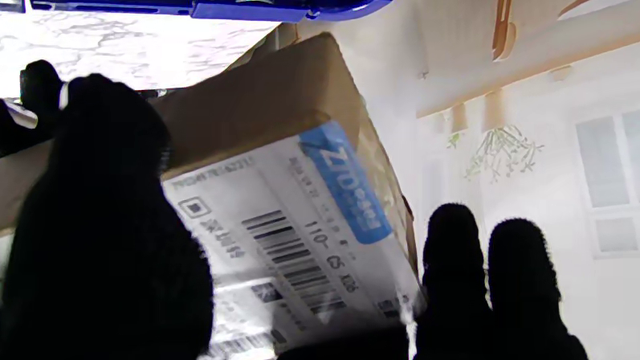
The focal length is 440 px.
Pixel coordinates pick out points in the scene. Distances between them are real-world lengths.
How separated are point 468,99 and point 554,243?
0.214 metres

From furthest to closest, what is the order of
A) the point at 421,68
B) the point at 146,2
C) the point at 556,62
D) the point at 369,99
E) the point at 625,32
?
1. the point at 369,99
2. the point at 421,68
3. the point at 556,62
4. the point at 625,32
5. the point at 146,2

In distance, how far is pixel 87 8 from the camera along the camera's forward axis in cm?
20.5

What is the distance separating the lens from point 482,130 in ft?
1.803

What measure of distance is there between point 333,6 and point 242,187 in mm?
203

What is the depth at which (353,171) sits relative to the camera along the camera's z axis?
0.298 ft

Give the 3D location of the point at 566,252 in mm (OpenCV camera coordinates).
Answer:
(281, 83, 478)

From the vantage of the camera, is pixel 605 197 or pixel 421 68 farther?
pixel 421 68

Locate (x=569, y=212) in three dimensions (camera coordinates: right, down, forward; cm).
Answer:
(28.1, 3.7, 47.2)

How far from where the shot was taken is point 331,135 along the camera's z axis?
0.284ft

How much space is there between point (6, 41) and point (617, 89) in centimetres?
72.4

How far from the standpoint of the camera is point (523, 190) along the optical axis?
1.654ft

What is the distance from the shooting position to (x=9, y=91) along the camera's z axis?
0.783m

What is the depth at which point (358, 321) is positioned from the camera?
0.397 feet

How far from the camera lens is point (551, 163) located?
18.89 inches

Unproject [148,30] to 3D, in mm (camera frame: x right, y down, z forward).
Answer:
(-238, -208, 629)

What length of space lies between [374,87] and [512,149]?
0.257 metres

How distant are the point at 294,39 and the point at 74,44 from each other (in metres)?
0.333

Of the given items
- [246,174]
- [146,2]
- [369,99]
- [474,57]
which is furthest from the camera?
[369,99]

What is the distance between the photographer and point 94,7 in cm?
20.7

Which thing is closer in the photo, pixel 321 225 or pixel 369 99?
pixel 321 225

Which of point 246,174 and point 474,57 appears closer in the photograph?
point 246,174

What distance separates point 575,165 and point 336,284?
17.68 inches
